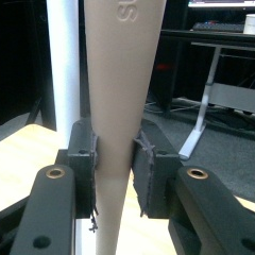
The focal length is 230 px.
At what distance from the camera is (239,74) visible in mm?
1724

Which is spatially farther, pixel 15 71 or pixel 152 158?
pixel 15 71

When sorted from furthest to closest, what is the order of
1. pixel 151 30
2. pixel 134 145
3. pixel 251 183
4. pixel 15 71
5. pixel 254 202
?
1. pixel 15 71
2. pixel 251 183
3. pixel 254 202
4. pixel 134 145
5. pixel 151 30

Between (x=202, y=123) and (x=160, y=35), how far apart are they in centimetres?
87.9

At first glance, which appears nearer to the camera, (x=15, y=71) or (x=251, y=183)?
(x=251, y=183)

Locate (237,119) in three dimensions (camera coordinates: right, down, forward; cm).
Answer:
(85.0, -6.3, 197.7)

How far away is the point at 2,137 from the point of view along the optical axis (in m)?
1.555

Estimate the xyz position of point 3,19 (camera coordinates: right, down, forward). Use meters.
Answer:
(-0.789, -0.694, 1.366)

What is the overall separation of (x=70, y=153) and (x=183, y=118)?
1.967 meters

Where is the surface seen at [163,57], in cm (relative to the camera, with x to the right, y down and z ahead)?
(26.7, -54.3, 186.5)

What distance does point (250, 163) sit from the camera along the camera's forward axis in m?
1.543

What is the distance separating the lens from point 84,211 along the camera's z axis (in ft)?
0.261

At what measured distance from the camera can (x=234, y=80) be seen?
5.755 ft

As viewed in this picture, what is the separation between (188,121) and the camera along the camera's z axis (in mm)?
1943

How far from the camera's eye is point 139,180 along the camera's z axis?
0.089 m

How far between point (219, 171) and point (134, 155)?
4.840 ft

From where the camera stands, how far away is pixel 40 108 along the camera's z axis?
1675 mm

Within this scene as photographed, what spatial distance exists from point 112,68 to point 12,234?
0.182 ft

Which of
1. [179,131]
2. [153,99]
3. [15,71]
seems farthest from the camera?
[153,99]

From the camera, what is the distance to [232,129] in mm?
1878

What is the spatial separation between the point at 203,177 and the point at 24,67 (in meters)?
1.794

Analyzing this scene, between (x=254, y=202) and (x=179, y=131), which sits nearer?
(x=254, y=202)

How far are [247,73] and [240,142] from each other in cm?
47.1
